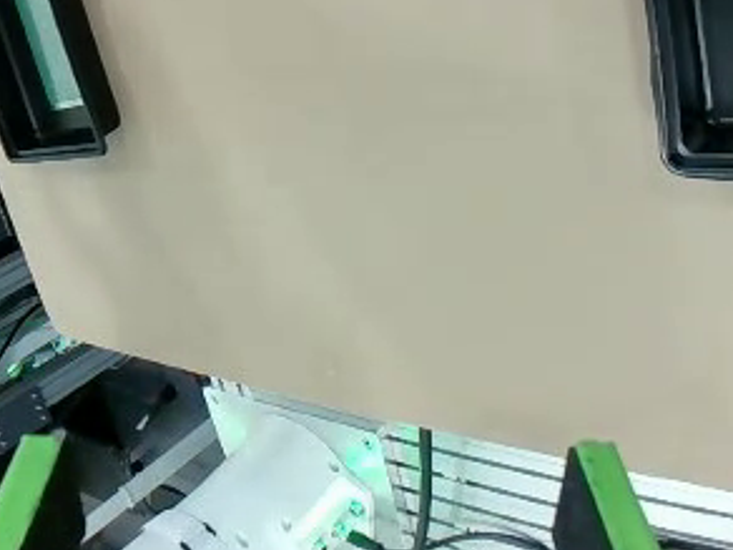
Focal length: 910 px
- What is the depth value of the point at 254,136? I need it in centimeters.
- I'd estimate 52.8 cm.
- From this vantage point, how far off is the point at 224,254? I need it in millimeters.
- 600 mm from the camera.
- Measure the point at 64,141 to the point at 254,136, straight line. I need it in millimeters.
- roughly 183 mm
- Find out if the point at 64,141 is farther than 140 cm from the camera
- no
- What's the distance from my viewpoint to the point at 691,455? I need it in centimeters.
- I'd say 44.1 cm.
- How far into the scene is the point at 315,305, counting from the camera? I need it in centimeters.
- Around 56.6 cm.
